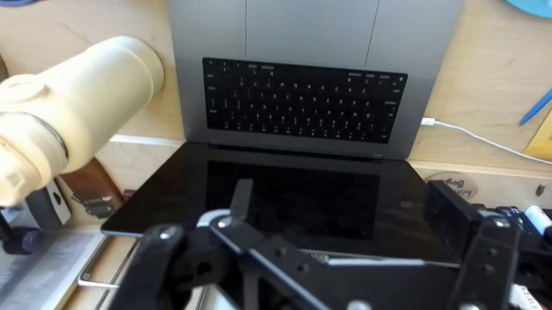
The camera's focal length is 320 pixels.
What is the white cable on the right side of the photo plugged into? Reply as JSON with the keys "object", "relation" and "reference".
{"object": "white cable", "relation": "plugged into", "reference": "laptop"}
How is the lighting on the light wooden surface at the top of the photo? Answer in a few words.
Bright and fairly even.
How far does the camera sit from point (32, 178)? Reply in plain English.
Estimated at 10.3 in.
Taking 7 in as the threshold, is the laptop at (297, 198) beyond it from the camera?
Yes
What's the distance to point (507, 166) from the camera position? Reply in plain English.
Estimated at 20.0 in.
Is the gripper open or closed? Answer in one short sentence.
The gripper is open.
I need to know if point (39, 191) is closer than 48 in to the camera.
Yes
